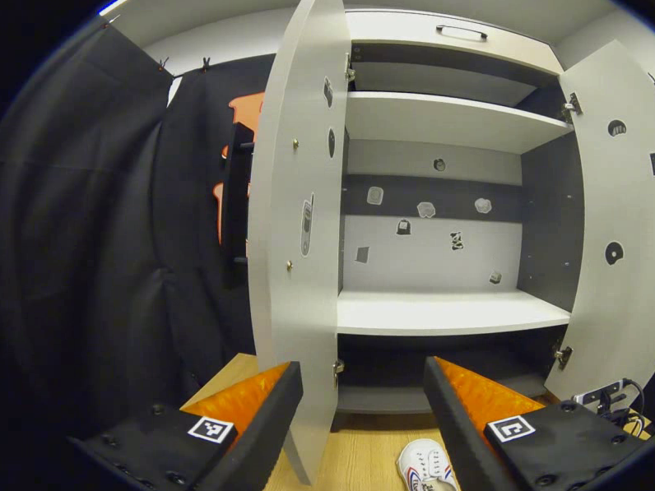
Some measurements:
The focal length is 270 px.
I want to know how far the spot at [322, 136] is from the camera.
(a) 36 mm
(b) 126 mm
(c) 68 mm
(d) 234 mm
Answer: d
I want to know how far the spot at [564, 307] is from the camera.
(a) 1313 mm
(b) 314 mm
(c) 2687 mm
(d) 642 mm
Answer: b
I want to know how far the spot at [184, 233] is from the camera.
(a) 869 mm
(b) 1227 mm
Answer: a
